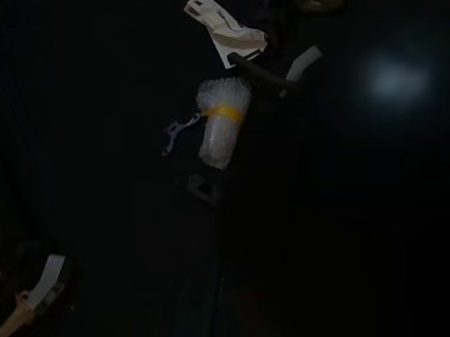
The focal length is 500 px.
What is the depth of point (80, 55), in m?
1.021
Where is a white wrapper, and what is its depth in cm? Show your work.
Location: (221, 99)
Edge pixels: (203, 159), (230, 78)
Size in pixels = √((230 − 203)² + (159 − 78)²) = 85 px
Physical size ≈ 14.5 cm
Depth = focal length × physical size ÷ size in pixels = 500 × 14.5 ÷ 85 = 85.3 cm
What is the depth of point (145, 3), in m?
1.042
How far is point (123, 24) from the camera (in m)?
1.030
